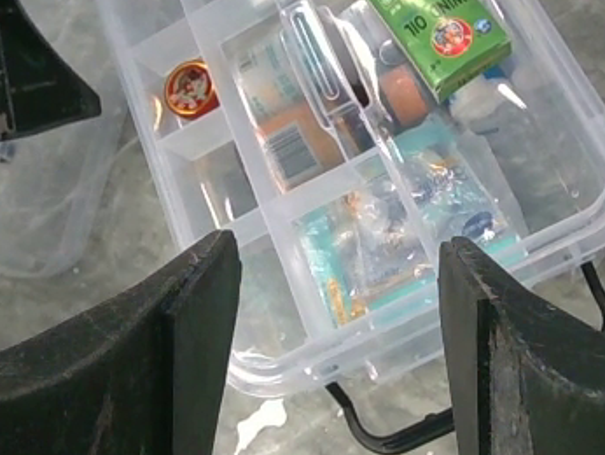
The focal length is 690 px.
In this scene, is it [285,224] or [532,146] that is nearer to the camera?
[285,224]

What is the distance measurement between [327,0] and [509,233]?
0.430 feet

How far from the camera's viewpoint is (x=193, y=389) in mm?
112

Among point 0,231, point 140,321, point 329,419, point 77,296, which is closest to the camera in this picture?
point 140,321

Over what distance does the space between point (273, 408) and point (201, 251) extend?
0.848ft

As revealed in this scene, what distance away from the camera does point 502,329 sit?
90mm

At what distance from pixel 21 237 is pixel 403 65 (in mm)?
300

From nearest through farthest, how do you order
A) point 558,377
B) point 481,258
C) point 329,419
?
point 558,377 < point 481,258 < point 329,419

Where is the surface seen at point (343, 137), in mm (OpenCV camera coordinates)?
(16, -34, 261)

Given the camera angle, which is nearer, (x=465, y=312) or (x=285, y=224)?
(x=465, y=312)

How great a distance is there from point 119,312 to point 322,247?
0.500 feet

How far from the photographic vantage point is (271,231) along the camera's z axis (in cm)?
26.1

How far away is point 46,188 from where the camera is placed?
0.456m

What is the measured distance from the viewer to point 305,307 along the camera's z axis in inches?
9.67

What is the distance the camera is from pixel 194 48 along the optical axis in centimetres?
29.5

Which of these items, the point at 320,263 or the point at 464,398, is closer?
the point at 464,398

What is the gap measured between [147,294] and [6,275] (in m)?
0.382

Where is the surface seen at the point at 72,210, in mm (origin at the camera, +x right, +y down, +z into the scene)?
(-143, -11, 445)

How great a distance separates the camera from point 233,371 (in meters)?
0.251

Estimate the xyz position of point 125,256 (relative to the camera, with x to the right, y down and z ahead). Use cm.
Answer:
(-10.5, 1.6, 42.6)

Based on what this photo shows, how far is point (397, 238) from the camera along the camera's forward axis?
0.794 feet

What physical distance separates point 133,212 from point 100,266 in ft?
0.125

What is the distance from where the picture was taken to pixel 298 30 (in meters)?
0.274
